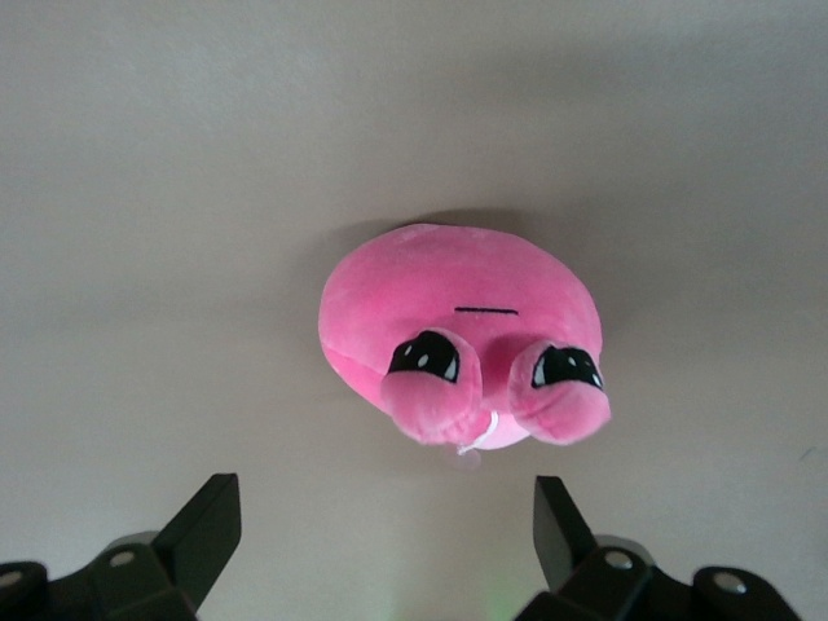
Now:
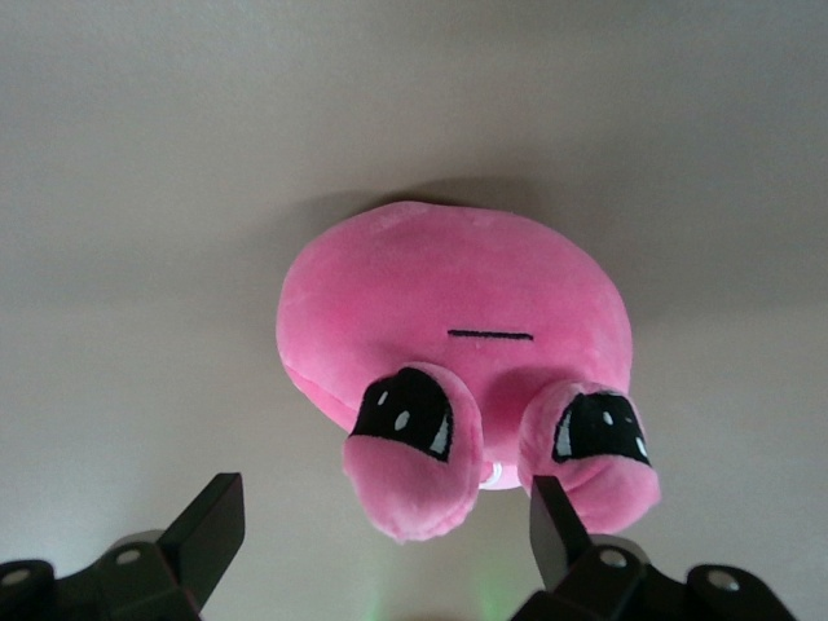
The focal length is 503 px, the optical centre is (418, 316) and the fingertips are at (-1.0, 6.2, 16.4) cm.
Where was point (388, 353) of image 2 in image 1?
[410, 326]
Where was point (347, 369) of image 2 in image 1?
[378, 342]
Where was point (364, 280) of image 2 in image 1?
[391, 275]
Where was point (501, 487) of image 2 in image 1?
[498, 442]
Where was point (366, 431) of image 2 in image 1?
[398, 369]
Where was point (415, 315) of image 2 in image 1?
[430, 297]
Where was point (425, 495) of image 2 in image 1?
[441, 404]
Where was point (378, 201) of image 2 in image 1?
[399, 224]
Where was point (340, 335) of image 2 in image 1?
[374, 316]
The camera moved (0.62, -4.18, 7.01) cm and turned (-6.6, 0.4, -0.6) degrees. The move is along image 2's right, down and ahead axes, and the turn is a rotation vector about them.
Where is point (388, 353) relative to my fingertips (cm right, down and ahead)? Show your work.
In image 1: (410, 326)
Lens distortion: small
Without the rotation = (410, 326) rotated by (6.6, -0.4, 0.6) degrees = (407, 268)
Disparity in y = 268 - 353 = -85 px
Pixels from centre = 268 - 316 = -48 px
Depth = (focal length · move down - pixels from centre · move ahead) / disparity = (503 · (-4.18) - (-48) · 7.01) / (-85) = (-2102.54 - (-336.48)) / (-85) = -1766.06 / (-85) = 20.8 cm
Right of the camera = (x - centre x) · depth / focal length = (388 - 418) · 20.8 / 503 = -1.2 cm
Down from the camera = (y - centre y) · depth / focal length = (353 - 316) · 20.8 / 503 = 1.5 cm
From the fingertips = (right, down, depth) - fingertips = (-1.2, 1.5, 20.8) - (-1.0, 6.2, 16.4) = (-0.2, -4.7, 4.4) cm
Between the fingers? no
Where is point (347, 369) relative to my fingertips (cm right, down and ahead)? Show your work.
In image 1: (378, 342)
Lens distortion: small
Without the rotation = (378, 342) rotated by (6.6, -0.4, 0.6) degrees = (374, 284)
Disparity in y = 284 - 369 = -85 px
Pixels from centre = 284 - 316 = -32 px
Depth = (focal length · move down - pixels from centre · move ahead) / disparity = (503 · (-4.18) - (-32) · 7.01) / (-85) = (-2102.54 - (-224.32)) / (-85) = -1878.22 / (-85) = 22.1 cm
Right of the camera = (x - centre x) · depth / focal length = (347 - 418) · 22.1 / 503 = -3.1 cm
Down from the camera = (y - centre y) · depth / focal length = (369 - 316) · 22.1 / 503 = 2.3 cm
From the fingertips = (right, down, depth) - fingertips = (-3.1, 2.3, 22.1) - (-1.0, 6.2, 16.4) = (-2.1, -3.9, 5.7) cm
Between the fingers? no
